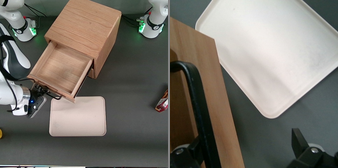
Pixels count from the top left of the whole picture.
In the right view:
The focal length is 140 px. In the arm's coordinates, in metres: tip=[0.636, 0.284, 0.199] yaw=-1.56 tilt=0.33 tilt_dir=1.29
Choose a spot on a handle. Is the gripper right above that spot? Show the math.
Handle: pixel (198, 101)
Where the gripper would land: (281, 100)
Offset right in the picture ≈ -0.029 m
Offset up in the picture ≈ 0.039 m
Picture right, in the arm's axes = (cos(yaw), sin(yaw)) = (cos(-1.56), sin(-1.56)) = (0.011, -1.000)
Picture up, in the arm's axes = (-sin(yaw), cos(yaw)) = (1.000, 0.011)
Move = offset right × picture right + offset up × picture up = -0.029 × (0.011, -1.000) + 0.039 × (1.000, 0.011) = (0.039, 0.029) m
Target = tip + move = (0.636, 0.284) + (0.039, 0.029) = (0.675, 0.313) m
Distance to move = √(0.039² + 0.029²) = 0.049 m
Lined up (within 0.02 m)? 0.049 ≥ 0.02, so no
